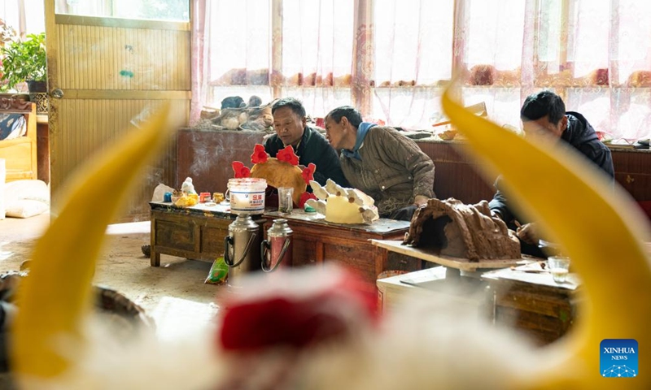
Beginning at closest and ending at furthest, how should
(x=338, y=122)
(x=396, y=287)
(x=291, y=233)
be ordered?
1. (x=396, y=287)
2. (x=291, y=233)
3. (x=338, y=122)

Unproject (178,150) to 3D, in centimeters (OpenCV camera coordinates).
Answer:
(-158, -48, 786)

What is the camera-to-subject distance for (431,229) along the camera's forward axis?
2939 mm

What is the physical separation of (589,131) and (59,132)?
5.02 meters

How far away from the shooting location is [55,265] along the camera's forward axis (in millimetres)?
246

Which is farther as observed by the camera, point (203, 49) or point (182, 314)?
point (203, 49)

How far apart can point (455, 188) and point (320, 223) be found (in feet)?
5.32

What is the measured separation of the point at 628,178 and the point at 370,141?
176 cm

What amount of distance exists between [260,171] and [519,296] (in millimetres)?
2838

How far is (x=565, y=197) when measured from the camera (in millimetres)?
230

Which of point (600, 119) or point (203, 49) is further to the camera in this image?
point (203, 49)

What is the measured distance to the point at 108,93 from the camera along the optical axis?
7324 millimetres

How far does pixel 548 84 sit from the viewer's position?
18.2 ft

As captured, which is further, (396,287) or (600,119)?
(600,119)

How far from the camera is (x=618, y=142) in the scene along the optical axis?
201 inches

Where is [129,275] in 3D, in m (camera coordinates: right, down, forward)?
(-1.43, 0.59, 5.34)

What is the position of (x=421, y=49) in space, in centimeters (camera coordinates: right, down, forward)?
(83, -126, 632)

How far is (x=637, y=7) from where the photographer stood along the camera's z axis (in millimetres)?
5047

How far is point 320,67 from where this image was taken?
23.1 ft

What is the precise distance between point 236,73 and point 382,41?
1882mm

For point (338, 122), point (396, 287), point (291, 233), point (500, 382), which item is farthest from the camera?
point (338, 122)

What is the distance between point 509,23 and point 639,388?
229 inches

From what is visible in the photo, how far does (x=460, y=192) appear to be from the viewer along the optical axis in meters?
5.59
